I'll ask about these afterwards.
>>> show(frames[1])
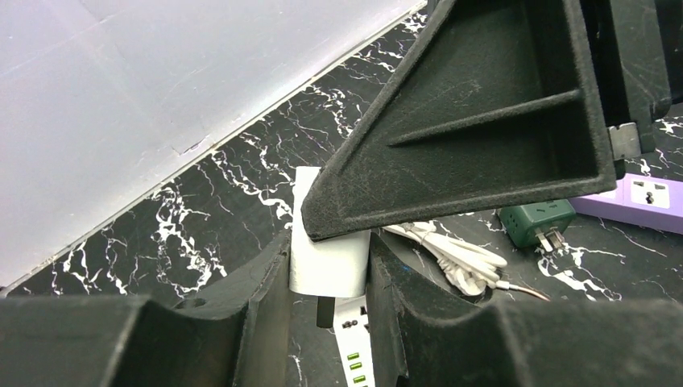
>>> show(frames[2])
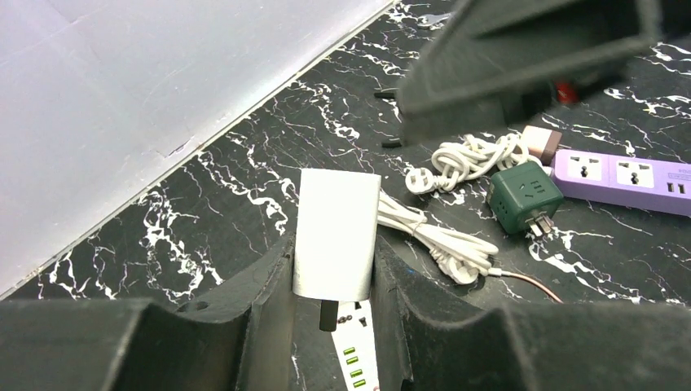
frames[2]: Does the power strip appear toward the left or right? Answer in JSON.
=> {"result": "right"}
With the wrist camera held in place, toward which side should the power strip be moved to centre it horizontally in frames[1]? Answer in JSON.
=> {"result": "left"}
